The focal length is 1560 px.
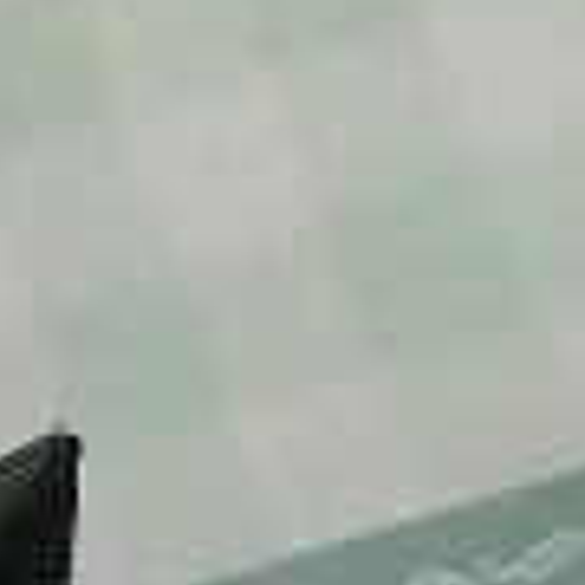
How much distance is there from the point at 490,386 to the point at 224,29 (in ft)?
0.35

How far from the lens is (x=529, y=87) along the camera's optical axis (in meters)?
0.36

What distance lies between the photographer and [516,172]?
1.206ft

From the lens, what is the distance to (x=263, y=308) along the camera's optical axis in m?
0.38

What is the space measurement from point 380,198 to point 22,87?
9.1 centimetres

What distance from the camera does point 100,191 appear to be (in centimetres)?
38.4

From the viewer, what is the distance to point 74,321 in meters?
0.39

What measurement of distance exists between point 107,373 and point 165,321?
0.78 inches

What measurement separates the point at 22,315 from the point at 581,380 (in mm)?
138

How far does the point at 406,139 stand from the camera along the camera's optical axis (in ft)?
1.22

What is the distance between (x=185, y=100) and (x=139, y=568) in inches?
4.61

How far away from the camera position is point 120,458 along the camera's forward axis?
0.39 m

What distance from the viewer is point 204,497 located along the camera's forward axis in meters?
0.39

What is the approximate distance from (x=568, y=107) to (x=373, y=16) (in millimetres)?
51

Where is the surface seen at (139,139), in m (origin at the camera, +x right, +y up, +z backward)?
(-0.037, 0.037, -0.381)

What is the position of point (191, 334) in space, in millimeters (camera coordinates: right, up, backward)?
(-24, -10, -385)

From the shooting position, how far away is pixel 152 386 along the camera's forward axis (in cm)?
38.8

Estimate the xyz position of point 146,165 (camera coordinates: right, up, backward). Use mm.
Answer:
(-35, 31, -381)
